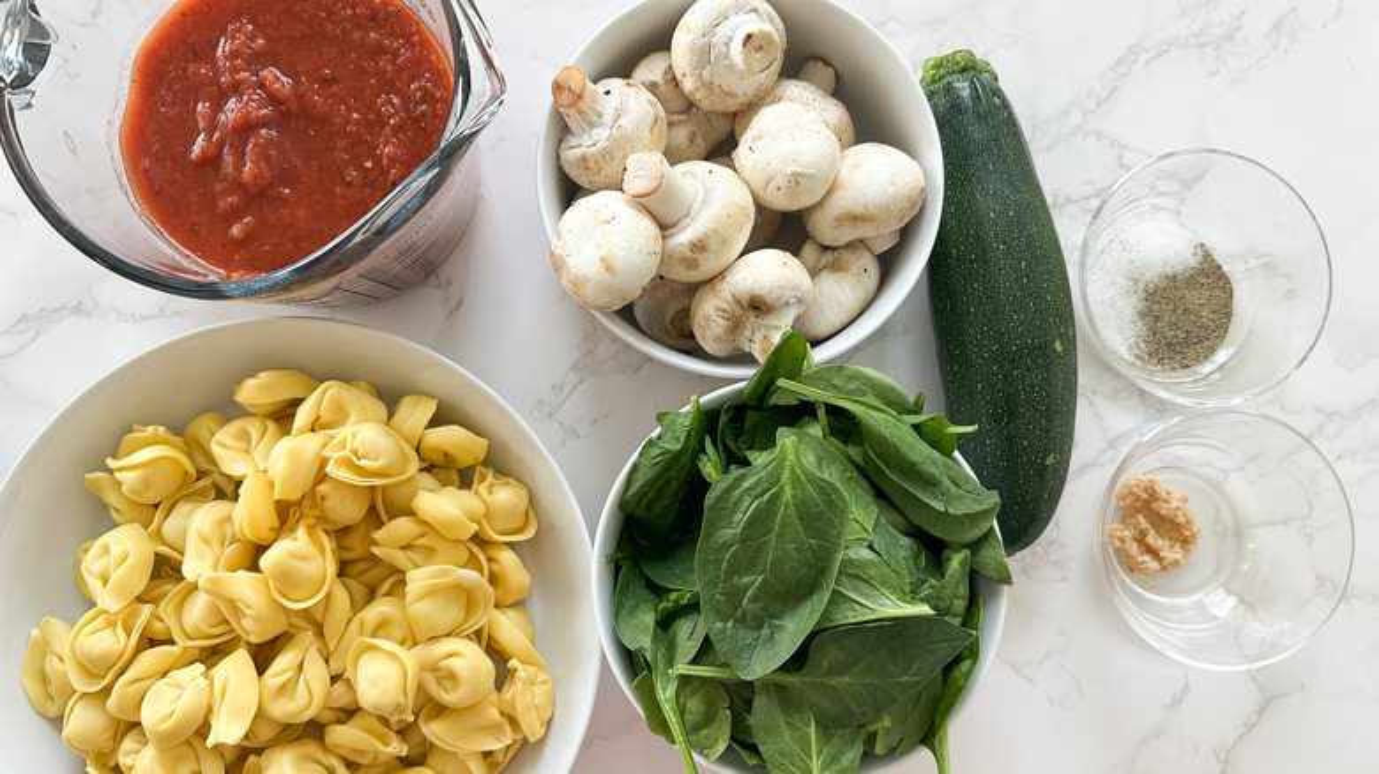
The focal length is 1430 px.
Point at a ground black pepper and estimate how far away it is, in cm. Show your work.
Location: (1185, 315)
Edge pixels: (1153, 366), (1215, 257)
Size in the image = √((1215 - 1153)² + (366 - 257)²) = 125 px
Physical size ≈ 5.0 cm
Distance = focal length × physical size / size in the image = 1430 × 5.0 / 125 = 57.2 cm
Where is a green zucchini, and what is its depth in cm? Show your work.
Location: (1001, 299)
Edge pixels: (966, 52), (1033, 539)
Size in the image = √((1033 - 966)² + (539 - 52)²) = 492 px
Physical size ≈ 18.8 cm
Distance = focal length × physical size / size in the image = 1430 × 18.8 / 492 = 54.6 cm
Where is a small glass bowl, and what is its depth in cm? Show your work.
Location: (1238, 543)
Edge pixels: (1227, 668), (1245, 410)
Size in the image = √((1245 - 1227)² + (668 - 410)²) = 259 px
Physical size ≈ 10.7 cm
Distance = focal length × physical size / size in the image = 1430 × 10.7 / 259 = 59.1 cm
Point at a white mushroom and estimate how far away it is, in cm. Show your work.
Location: (692, 212)
Edge pixels: (642, 152), (731, 262)
Size in the image = √((731 - 642)² + (262 - 152)²) = 141 px
Physical size ≈ 4.9 cm
Distance = focal length × physical size / size in the image = 1430 × 4.9 / 141 = 49.7 cm
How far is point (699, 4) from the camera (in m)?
0.508
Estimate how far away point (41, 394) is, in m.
0.566
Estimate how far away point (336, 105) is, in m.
0.481
